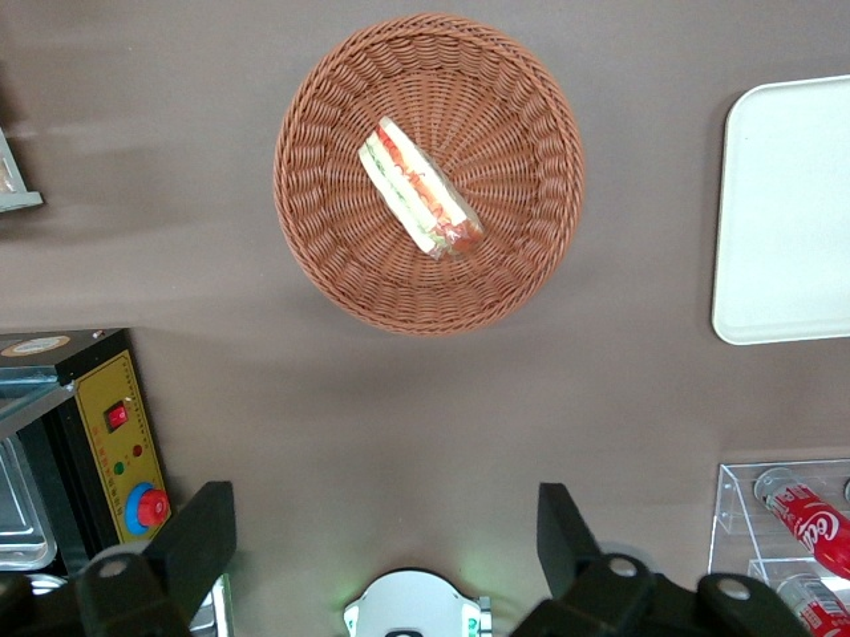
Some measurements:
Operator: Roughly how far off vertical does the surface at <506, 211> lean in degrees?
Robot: 88
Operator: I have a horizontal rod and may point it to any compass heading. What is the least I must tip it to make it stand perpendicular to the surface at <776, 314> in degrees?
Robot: 90
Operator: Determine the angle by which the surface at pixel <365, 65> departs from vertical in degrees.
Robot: 30
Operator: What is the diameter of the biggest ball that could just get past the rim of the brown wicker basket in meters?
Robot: 0.27
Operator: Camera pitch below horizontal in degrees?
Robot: 72
